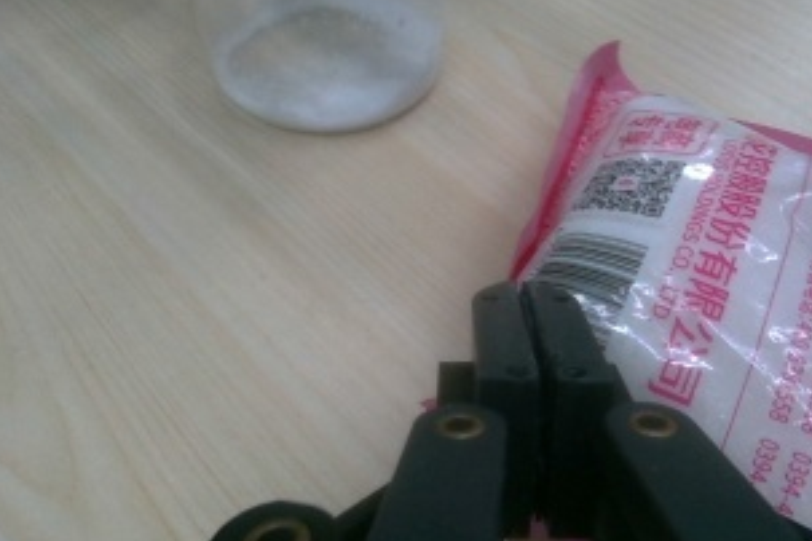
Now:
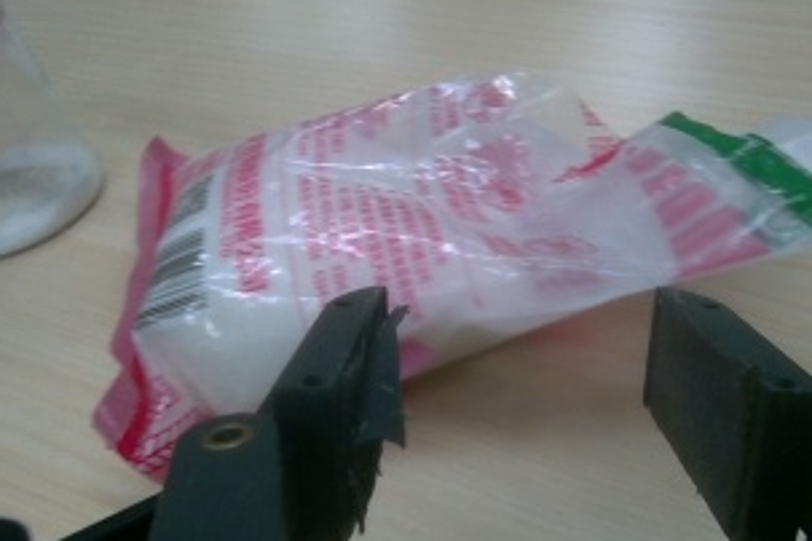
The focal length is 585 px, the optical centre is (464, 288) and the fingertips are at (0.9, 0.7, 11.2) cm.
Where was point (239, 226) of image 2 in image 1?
[696, 284]
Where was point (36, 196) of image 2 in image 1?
[364, 65]
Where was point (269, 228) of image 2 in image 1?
[734, 319]
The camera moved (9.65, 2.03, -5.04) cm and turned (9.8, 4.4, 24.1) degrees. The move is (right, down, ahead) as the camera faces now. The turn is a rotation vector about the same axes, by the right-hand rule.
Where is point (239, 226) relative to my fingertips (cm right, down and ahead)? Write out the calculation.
Same point in image 1: (696, 284)
Lens distortion: small
With the camera's turn undone = (696, 284) rotated by (-9.8, -4.4, -24.1) degrees = (646, 297)
Shift in x = 646 - 239 = 407 px
Pixels from centre = 646 - 464 = 182 px
Depth = (focal length * move right - pixels from centre * move ahead) / shift = (585 * 9.65 - 182 * (-5.04)) / 407 = (5645.25 - (-917.28)) / 407 = 6562.53 / 407 = 16.1 cm
Right of the camera = (x - centre x) * depth / focal length = (239 - 464) * 16.1 / 585 = -6.2 cm
Down from the camera = (y - centre y) * depth / focal length = (226 - 288) * 16.1 / 585 = -1.7 cm
From the fingertips = (right, down, depth) - fingertips = (-6.2, -1.7, 16.1) - (0.9, 0.7, 11.2) = (-7.1, -2.4, 4.9) cm
Would the fingertips close on that exact spot? no
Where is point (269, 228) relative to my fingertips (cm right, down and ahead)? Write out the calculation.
Same point in image 1: (734, 319)
Lens distortion: small
With the camera's turn undone = (734, 319) rotated by (-9.8, -4.4, -24.1) degrees = (694, 313)
Shift in x = 694 - 269 = 425 px
Pixels from centre = 694 - 464 = 230 px
Depth = (focal length * move right - pixels from centre * move ahead) / shift = (585 * 9.65 - 230 * (-5.04)) / 425 = (5645.25 - (-1159.2)) / 425 = 6804.45 / 425 = 16.0 cm
Right of the camera = (x - centre x) * depth / focal length = (269 - 464) * 16.0 / 585 = -5.3 cm
Down from the camera = (y - centre y) * depth / focal length = (228 - 288) * 16.0 / 585 = -1.6 cm
From the fingertips = (right, down, depth) - fingertips = (-5.3, -1.6, 16.0) - (0.9, 0.7, 11.2) = (-6.2, -2.3, 4.8) cm
Would the fingertips close on that exact spot? no
